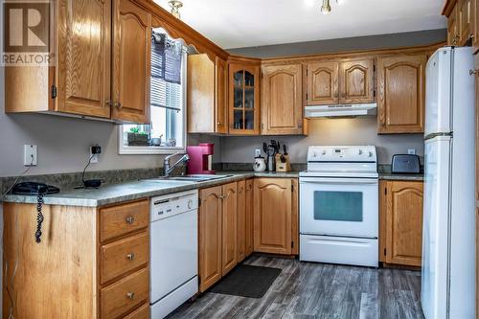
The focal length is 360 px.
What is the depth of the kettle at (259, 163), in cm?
426.6
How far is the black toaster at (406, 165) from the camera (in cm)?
380.9
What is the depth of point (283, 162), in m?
4.188
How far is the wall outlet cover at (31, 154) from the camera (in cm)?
201.4
